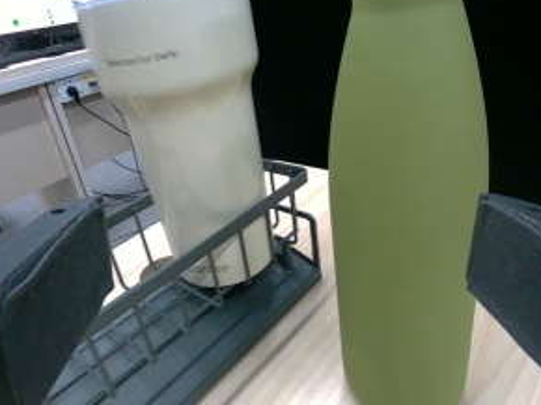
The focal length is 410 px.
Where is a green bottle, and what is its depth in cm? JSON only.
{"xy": [409, 135], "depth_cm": 15.1}
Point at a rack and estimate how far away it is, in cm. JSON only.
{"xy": [176, 329], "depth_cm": 28.5}
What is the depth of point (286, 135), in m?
1.480
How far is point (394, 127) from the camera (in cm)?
15.3
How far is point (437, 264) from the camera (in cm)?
17.1
